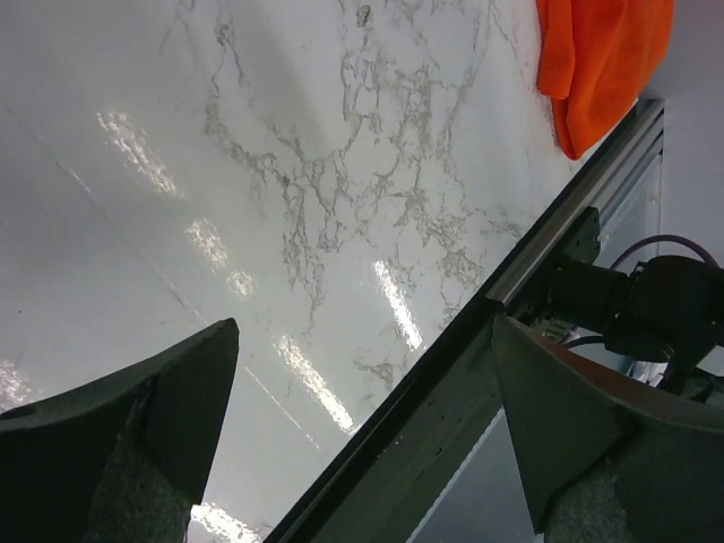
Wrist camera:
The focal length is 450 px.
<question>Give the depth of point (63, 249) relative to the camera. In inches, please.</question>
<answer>About 6.6 in.</answer>
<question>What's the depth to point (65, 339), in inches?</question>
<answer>About 6.9 in.</answer>
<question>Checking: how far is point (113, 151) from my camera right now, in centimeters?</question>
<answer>About 16.9 cm.</answer>
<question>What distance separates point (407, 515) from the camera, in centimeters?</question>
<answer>About 38.5 cm.</answer>
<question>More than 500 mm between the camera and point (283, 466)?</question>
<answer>Nope.</answer>
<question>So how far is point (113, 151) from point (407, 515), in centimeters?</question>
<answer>About 36.2 cm.</answer>
